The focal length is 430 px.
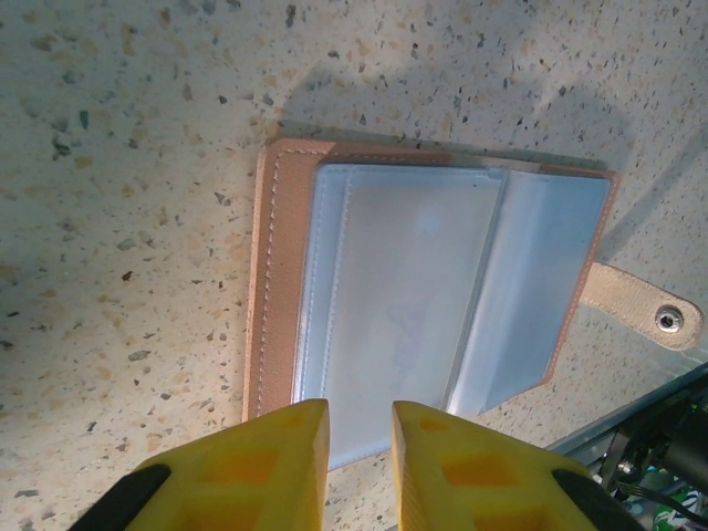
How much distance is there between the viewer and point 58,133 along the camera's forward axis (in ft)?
0.25

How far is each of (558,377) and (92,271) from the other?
0.23 m

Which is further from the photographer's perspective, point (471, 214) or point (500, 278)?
point (500, 278)

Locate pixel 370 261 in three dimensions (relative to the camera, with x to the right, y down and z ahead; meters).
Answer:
(0.004, -0.001, 0.114)

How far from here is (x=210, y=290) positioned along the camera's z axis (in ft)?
0.34

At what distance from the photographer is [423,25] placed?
10.9cm

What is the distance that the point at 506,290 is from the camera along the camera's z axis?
6.11 inches

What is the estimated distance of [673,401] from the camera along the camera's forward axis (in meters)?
0.38

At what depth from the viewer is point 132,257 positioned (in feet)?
0.30

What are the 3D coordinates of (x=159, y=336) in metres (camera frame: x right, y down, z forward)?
(-0.045, 0.017, 0.100)

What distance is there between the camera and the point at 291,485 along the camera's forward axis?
5.9 cm

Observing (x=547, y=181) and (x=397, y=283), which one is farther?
(x=547, y=181)

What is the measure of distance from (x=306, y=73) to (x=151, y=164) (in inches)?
1.56

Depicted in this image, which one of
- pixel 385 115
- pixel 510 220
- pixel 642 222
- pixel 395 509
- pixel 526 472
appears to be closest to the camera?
pixel 526 472

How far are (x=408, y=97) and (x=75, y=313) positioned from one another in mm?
94

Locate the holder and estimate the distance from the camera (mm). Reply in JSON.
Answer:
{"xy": [387, 321], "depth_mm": 125}

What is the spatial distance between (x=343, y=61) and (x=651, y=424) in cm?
40.0

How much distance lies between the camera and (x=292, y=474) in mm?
62

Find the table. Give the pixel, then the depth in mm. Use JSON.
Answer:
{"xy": [133, 133], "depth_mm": 82}
